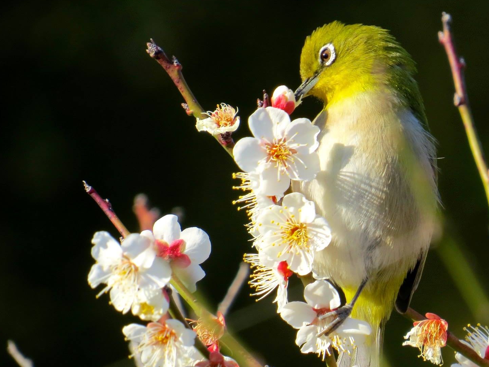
the brown branch at (184, 88) depth (from camera): 0.283 m.
